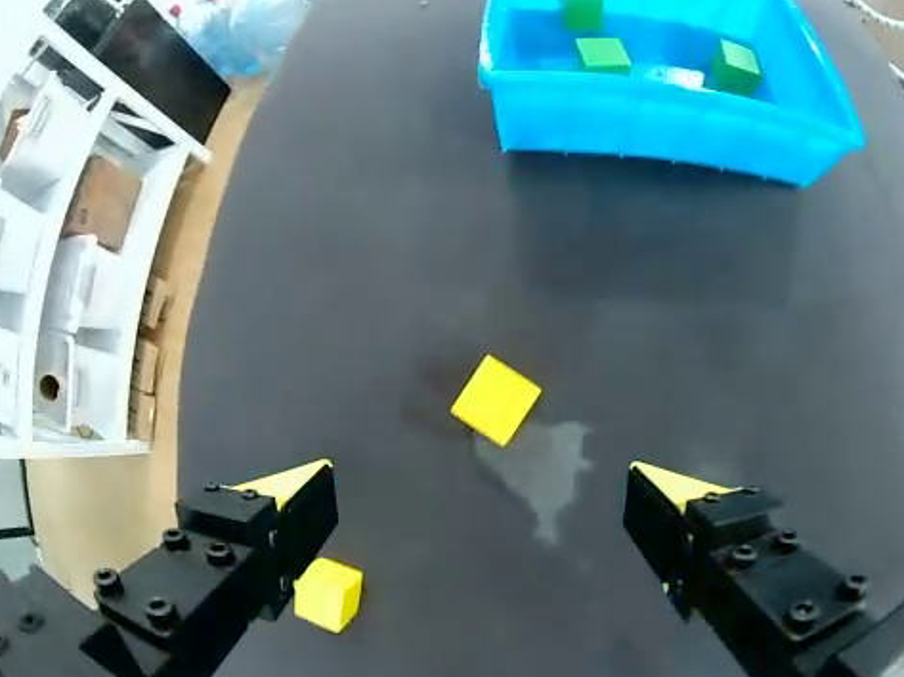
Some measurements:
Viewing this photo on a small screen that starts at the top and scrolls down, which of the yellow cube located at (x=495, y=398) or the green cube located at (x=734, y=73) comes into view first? The green cube
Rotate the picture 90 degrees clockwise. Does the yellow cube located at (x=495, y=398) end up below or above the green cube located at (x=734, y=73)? Above
